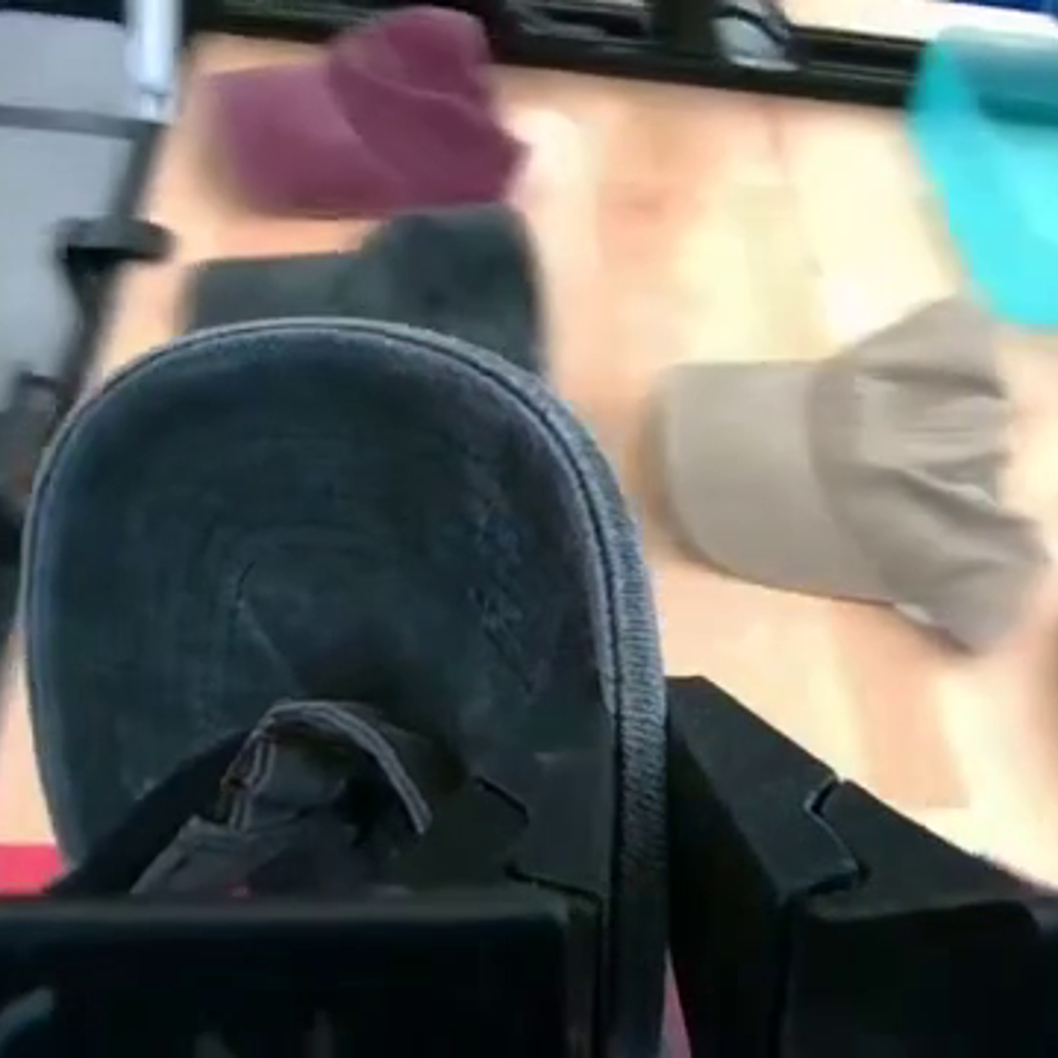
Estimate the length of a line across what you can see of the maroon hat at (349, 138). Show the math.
Real size ≈ 17.9 cm
Edges: (232, 178), (491, 90)
Apparent size = √((491 - 232)² + (178 - 90)²) = 274 px
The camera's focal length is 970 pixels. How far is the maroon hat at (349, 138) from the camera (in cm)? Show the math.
Distance = focal length × real size / apparent size = 970 × 17.9 / 274 = 63.4 cm
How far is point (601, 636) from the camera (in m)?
0.101
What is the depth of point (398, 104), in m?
0.578
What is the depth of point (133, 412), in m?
0.150
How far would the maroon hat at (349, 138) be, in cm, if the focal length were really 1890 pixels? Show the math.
Distance = focal length × real size / apparent size = 1890 × 17.9 / 274 = 123.5 cm
